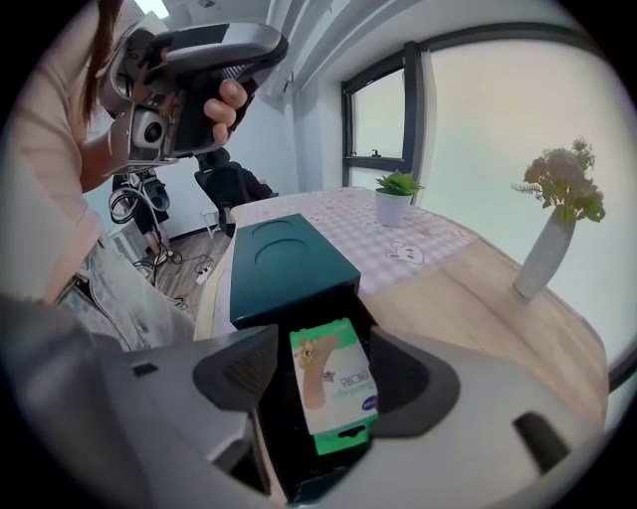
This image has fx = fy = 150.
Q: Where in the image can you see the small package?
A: <333, 389>
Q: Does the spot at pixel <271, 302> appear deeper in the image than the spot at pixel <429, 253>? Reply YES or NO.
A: NO
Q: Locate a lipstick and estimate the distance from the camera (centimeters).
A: Not found
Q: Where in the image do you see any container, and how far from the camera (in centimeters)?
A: <290, 261>, 20 centimetres
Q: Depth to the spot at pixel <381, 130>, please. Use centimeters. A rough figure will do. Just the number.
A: 104
